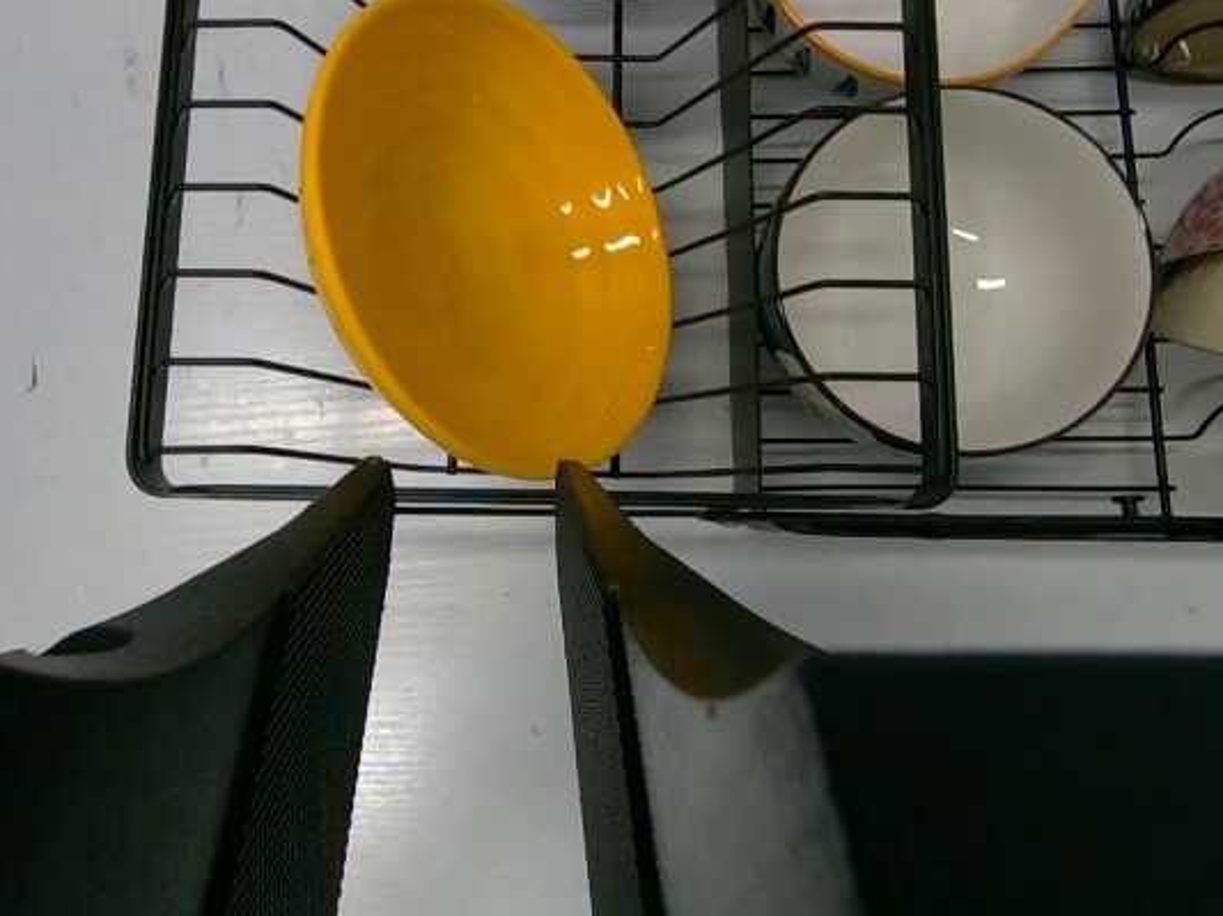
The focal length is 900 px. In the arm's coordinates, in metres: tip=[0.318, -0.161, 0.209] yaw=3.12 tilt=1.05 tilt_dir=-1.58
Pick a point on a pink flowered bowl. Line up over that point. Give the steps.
Pink flowered bowl: pixel (1210, 226)
Going straight down, the gripper lands at: (488, 495)
Error right in the picture ≈ 0.223 m
Error up in the picture ≈ 0.088 m
Picture right, in the arm's axes = (cos(yaw), sin(yaw)) = (cos(3.12), sin(3.12)) = (-1.000, 0.022)
Picture up, in the arm's axes = (-sin(yaw), cos(yaw)) = (-0.022, -1.000)
Move = error right · picture right + error up · picture up = 0.223 · (-1.000, 0.022) + 0.088 · (-0.022, -1.000) = (-0.225, -0.083) m
Goal = tip + move = (0.318, -0.161) + (-0.225, -0.083) = (0.093, -0.244) m
Distance to move = √((-0.225)² + (-0.083)²) = 0.240 m
Lined up before the move (within 0.02 m)? 0.240 ≥ 0.02, so no
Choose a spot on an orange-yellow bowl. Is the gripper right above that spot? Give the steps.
Orange-yellow bowl: pixel (487, 244)
Going straight down, the gripper lands at: (488, 495)
Error right in the picture ≈ -0.001 m
Error up in the picture ≈ 0.068 m
Picture right, in the arm's axes = (cos(yaw), sin(yaw)) = (cos(3.12), sin(3.12)) = (-1.000, 0.022)
Picture up, in the arm's axes = (-sin(yaw), cos(yaw)) = (-0.022, -1.000)
Move = error right · picture right + error up · picture up = -0.001 · (-1.000, 0.022) + 0.068 · (-0.022, -1.000) = (0.000, -0.068) m
Goal = tip + move = (0.318, -0.161) + (0.000, -0.068) = (0.318, -0.229) m
Distance to move = √(0.000² + (-0.068)²) = 0.068 m
Lined up (within 0.02 m)? 0.068 ≥ 0.02, so no
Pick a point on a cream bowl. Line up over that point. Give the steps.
Cream bowl: pixel (1047, 228)
Going straight down, the gripper lands at: (488, 495)
Error right in the picture ≈ 0.170 m
Error up in the picture ≈ 0.086 m
Picture right, in the arm's axes = (cos(yaw), sin(yaw)) = (cos(3.12), sin(3.12)) = (-1.000, 0.022)
Picture up, in the arm's axes = (-sin(yaw), cos(yaw)) = (-0.022, -1.000)
Move = error right · picture right + error up · picture up = 0.170 · (-1.000, 0.022) + 0.086 · (-0.022, -1.000) = (-0.172, -0.082) m
Goal = tip + move = (0.318, -0.161) + (-0.172, -0.082) = (0.146, -0.243) m
Distance to move = √((-0.172)² + (-0.082)²) = 0.191 m
Lined up before the move (within 0.02 m)? 0.191 ≥ 0.02, so no
